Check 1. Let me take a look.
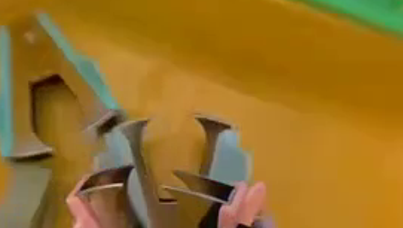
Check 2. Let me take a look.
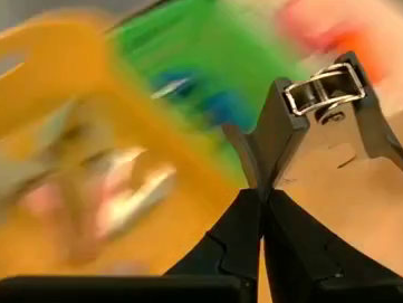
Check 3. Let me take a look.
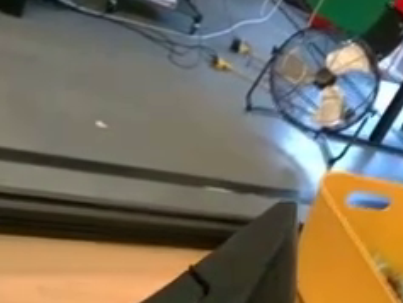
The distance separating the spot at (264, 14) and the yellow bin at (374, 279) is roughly 416.5 cm.
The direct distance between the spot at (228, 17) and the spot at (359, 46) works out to 141.5 cm.
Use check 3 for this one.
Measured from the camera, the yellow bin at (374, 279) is 31.6 cm away.
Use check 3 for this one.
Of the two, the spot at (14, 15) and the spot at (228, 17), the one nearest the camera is the spot at (14, 15).
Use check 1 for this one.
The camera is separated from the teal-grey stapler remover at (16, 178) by 14.9 cm.
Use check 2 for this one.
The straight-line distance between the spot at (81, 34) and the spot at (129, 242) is 14.5 cm.
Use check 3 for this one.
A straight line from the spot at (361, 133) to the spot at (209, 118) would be 112.1 cm long.
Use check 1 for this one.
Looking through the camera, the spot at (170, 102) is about 18.2 cm away.
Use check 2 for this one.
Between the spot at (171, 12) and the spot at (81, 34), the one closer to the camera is the spot at (81, 34).
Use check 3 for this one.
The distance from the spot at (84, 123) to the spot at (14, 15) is 80.5 cm.
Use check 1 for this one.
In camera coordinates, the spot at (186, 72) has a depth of 18.4 cm.
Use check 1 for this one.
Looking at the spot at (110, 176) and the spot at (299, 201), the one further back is the spot at (299, 201).
